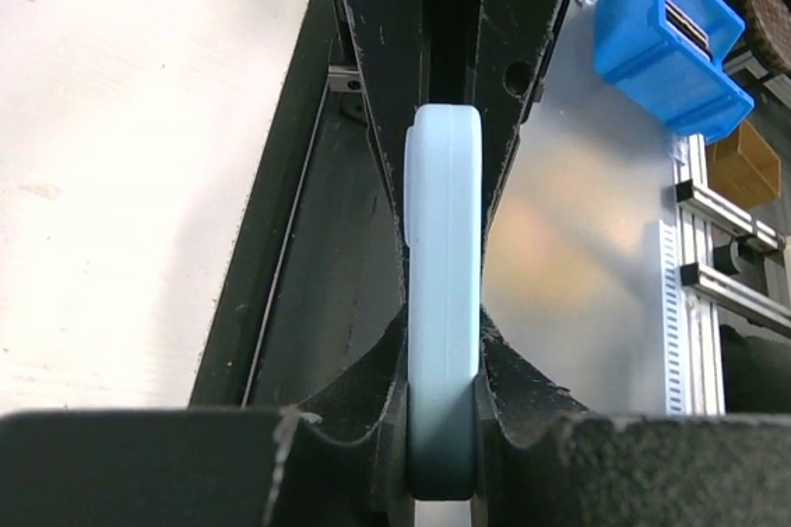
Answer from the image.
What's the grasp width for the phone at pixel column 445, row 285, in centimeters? 1.2
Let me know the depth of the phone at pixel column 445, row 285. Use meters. 0.095
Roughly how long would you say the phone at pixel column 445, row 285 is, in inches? 2.7
